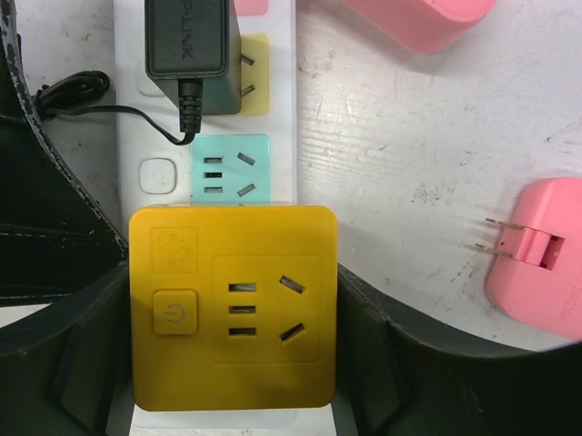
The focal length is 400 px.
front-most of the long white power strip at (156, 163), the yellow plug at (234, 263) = yellow plug
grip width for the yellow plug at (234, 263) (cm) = 6
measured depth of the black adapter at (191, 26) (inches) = 5
